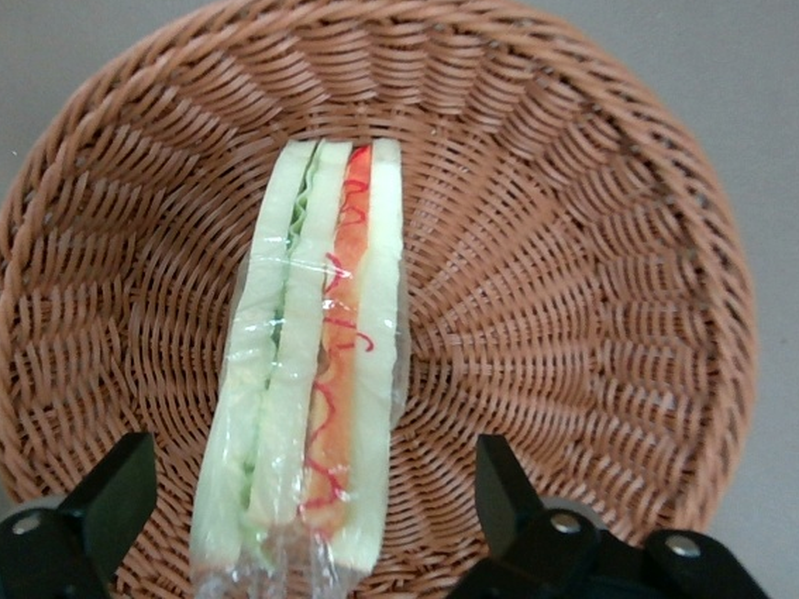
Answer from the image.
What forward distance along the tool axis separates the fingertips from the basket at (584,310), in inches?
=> roughly 3.3 in
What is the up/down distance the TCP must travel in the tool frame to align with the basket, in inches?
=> 0.8 in up
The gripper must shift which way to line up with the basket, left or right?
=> right
